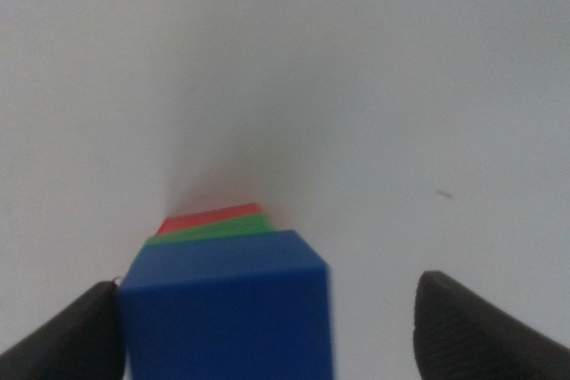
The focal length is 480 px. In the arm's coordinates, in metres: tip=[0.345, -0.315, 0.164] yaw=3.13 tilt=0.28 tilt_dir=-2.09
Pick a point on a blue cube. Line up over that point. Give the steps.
Blue cube: at (227, 310)
Spot straight below the gripper: (264, 305)
Offset right in the picture ≈ -0.009 m
Offset up in the picture ≈ 0.000 m
Picture right, in the arm's axes = (cos(yaw), sin(yaw)) = (cos(3.13), sin(3.13)) = (-1.000, 0.012)
Picture up, in the arm's axes = (-sin(yaw), cos(yaw)) = (-0.012, -1.000)
Move = offset right × picture right + offset up × picture up = -0.009 × (-1.000, 0.012) + 0.000 × (-0.012, -1.000) = (0.009, 0.000) m
Goal = tip + move = (0.345, -0.315) + (0.009, 0.000) = (0.354, -0.315) m
Distance to move = √(0.009² + 0.000²) = 0.009 m
Lined up before the move (within 0.02 m)? 0.009 < 0.02, so yes
